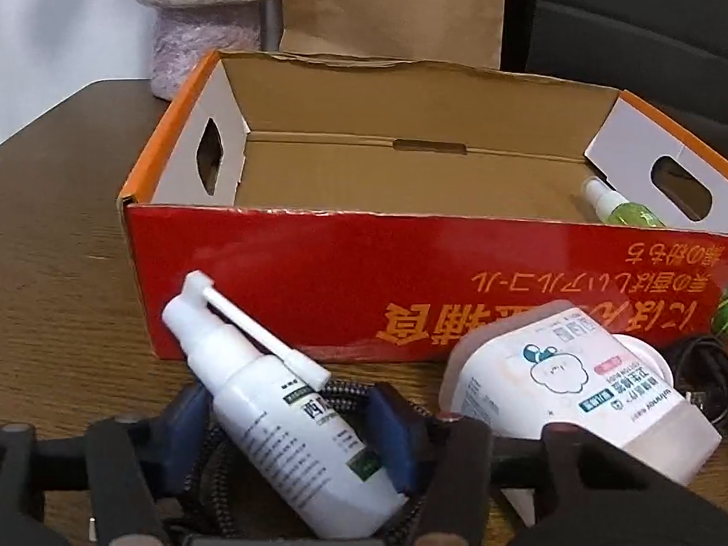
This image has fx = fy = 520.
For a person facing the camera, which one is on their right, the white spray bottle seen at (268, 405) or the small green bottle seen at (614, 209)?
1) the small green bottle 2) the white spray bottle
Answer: 2) the white spray bottle
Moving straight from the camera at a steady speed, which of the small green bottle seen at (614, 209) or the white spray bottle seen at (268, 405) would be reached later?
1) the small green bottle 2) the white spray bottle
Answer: 1) the small green bottle
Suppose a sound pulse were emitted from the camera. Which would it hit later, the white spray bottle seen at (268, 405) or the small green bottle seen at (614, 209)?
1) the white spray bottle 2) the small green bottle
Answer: 2) the small green bottle
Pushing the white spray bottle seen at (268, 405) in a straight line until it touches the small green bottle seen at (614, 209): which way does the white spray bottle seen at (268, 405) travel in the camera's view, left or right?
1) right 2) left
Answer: 1) right
